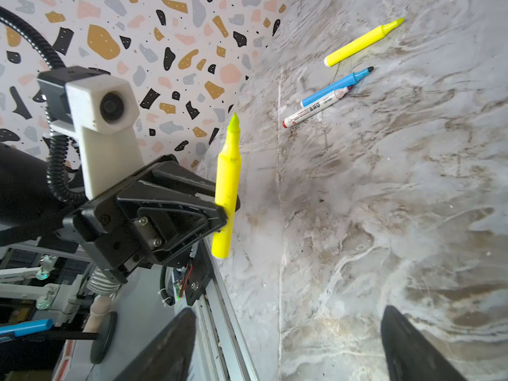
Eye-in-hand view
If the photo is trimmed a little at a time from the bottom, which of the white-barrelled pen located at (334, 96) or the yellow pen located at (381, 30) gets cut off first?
The white-barrelled pen.

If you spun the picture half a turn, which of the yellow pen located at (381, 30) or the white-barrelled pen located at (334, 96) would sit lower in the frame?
The yellow pen.

